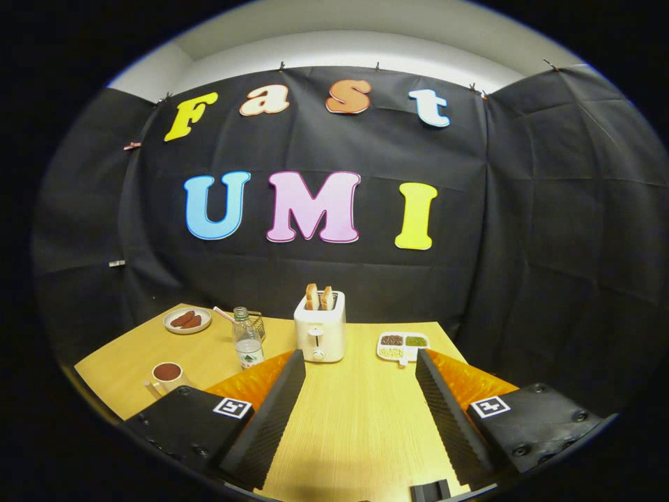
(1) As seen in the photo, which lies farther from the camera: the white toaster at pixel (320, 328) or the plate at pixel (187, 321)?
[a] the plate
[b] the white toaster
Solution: [a]
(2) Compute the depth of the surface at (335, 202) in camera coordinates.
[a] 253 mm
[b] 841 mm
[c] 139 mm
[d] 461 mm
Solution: [b]
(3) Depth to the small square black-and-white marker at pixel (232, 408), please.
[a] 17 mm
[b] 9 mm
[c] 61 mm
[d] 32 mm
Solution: [c]
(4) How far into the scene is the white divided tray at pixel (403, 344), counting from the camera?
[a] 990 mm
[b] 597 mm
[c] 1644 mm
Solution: [b]
